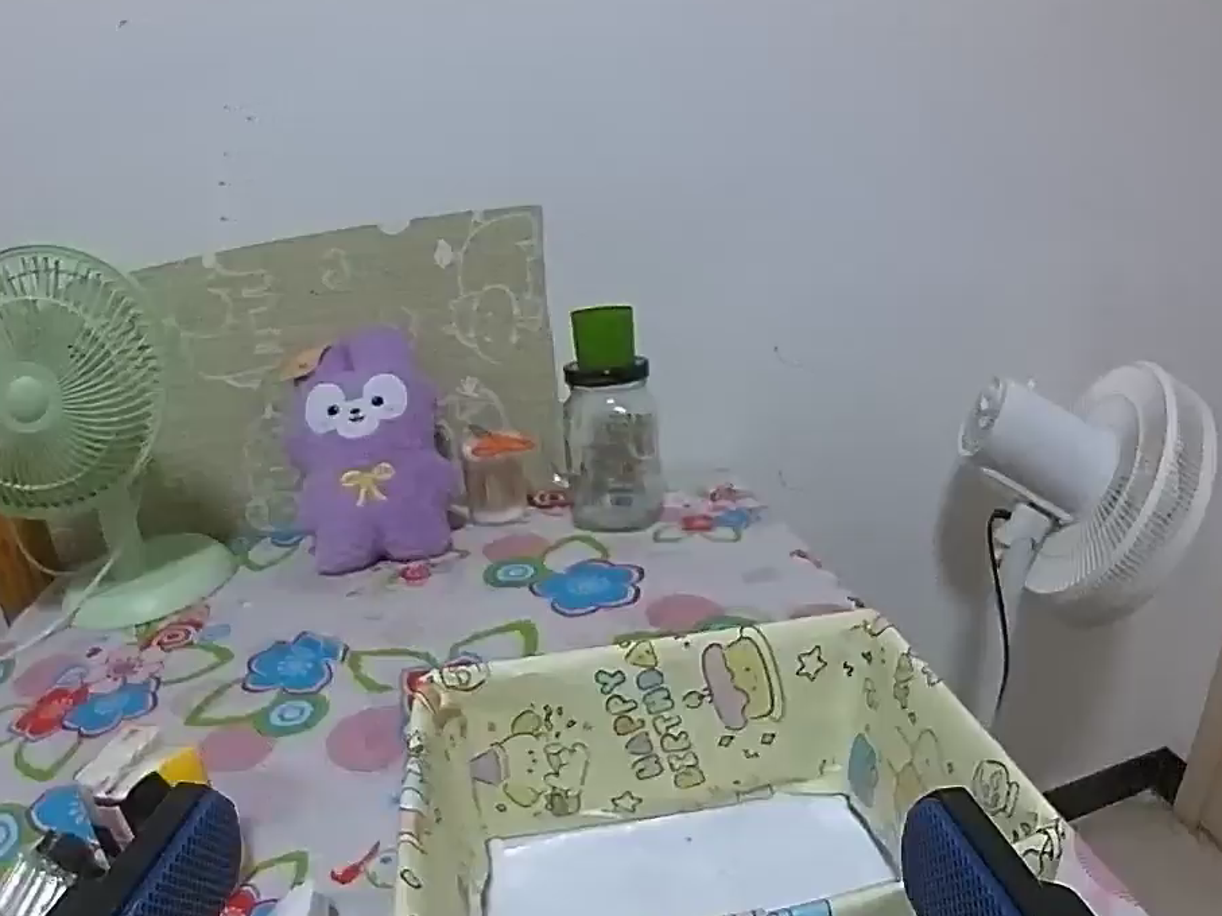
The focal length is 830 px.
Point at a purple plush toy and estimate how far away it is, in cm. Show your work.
Position in the image: (375, 492)
Endpoints: (292, 461), (433, 436)
Span in pixels = √((433 - 292)² + (461 - 436)²) = 143 px
Real span ≈ 12.5 cm
Depth = focal length · real span / span in pixels = 830 · 12.5 / 143 = 72.6 cm
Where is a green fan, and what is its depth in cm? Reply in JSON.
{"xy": [38, 364], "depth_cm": 50.5}
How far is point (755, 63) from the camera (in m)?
0.700
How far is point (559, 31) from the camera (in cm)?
66.9
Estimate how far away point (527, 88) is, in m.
0.687
